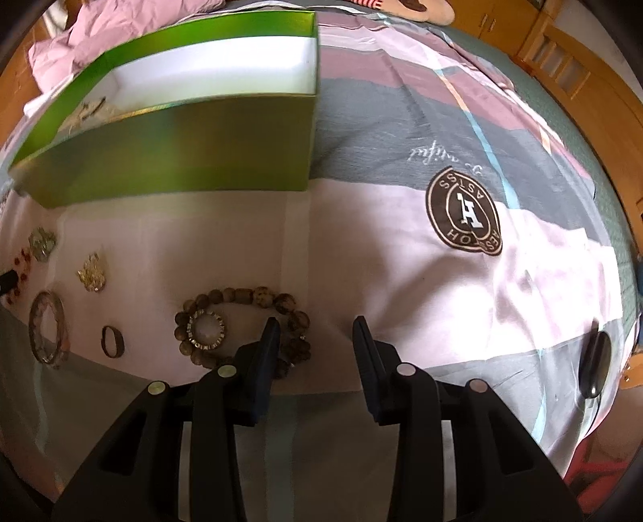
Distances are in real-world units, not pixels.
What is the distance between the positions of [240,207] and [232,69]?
201 millimetres

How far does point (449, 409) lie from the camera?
2.55 inches

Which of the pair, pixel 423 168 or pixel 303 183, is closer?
pixel 303 183

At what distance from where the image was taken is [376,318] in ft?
0.43

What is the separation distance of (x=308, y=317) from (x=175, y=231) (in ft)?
0.32

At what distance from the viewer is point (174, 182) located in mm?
134

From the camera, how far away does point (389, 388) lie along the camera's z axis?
7.2cm

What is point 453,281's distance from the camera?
0.445ft

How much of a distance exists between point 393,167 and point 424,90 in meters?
0.17

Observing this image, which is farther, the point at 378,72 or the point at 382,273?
the point at 378,72

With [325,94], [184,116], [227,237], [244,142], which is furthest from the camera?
[325,94]

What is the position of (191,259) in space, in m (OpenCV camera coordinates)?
(-0.073, -0.001, 0.130)

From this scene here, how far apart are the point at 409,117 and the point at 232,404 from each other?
0.26 meters

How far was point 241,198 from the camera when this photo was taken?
0.15m

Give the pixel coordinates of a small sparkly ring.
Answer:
(208, 331)

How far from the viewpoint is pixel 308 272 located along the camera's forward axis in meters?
0.14

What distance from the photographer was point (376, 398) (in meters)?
0.07

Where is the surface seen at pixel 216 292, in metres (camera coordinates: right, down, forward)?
(-0.054, 0.016, 0.124)
